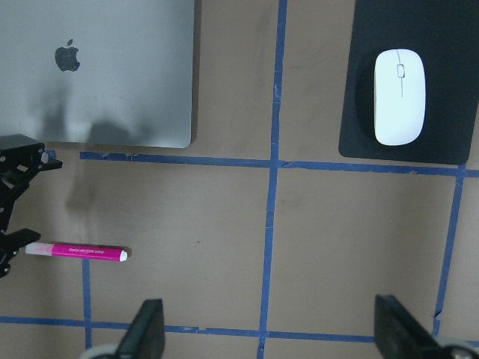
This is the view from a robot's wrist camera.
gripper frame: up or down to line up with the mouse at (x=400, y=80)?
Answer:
up
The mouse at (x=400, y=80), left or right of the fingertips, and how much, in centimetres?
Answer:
right by 17.1 cm
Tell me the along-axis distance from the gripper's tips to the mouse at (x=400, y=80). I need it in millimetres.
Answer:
253 mm
